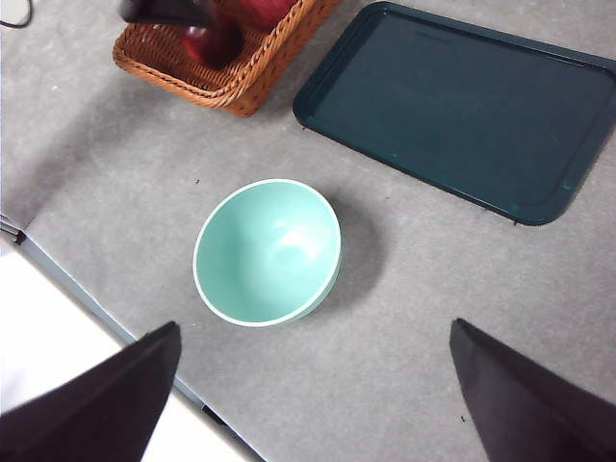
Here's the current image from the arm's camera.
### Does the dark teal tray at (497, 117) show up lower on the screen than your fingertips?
No.

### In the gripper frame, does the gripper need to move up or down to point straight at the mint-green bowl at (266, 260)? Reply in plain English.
It's down in the gripper's frame.

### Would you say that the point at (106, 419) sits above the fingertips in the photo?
No.

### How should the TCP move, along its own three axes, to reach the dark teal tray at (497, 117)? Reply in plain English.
You'd move 15.6 cm to the right, 2.6 cm up and 28.0 cm forward.

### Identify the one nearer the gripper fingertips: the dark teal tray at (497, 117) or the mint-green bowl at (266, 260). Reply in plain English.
It's the mint-green bowl.

